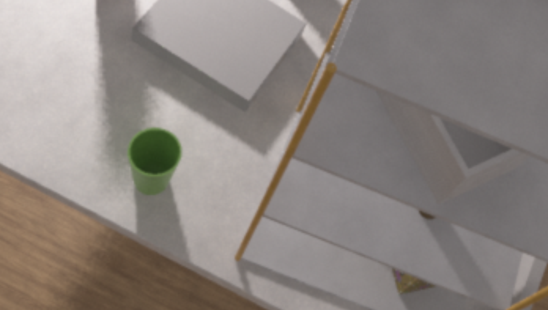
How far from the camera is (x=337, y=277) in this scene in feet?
4.395

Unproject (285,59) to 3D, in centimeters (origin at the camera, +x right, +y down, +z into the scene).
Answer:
(1.9, -15.8, 146.7)

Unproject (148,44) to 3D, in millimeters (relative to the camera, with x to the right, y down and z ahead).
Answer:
(-192, -172, 1412)

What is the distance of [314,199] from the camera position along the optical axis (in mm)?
1158

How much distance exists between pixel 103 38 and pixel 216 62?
18.1 cm

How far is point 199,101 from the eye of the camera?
141.5 cm

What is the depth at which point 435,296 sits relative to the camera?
1352 mm

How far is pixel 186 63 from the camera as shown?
1.394 meters

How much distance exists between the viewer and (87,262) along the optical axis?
2093 mm

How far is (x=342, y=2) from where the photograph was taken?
5.006 feet

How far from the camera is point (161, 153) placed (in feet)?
4.358

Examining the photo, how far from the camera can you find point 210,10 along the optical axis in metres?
1.429

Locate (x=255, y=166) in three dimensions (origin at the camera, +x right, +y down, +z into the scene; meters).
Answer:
(-0.027, 0.016, 1.391)
